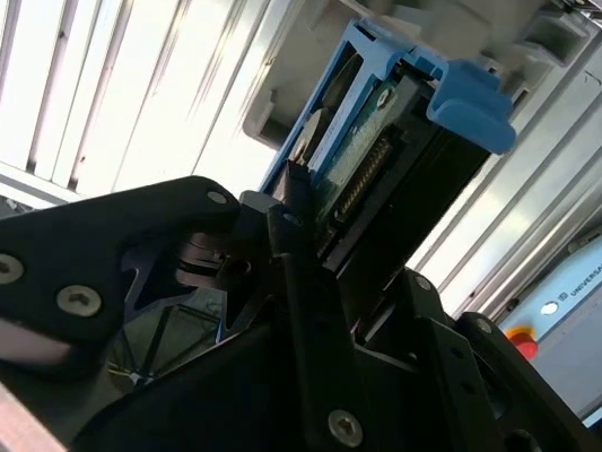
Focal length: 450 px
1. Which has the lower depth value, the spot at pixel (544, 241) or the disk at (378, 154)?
That would be the disk at (378, 154).
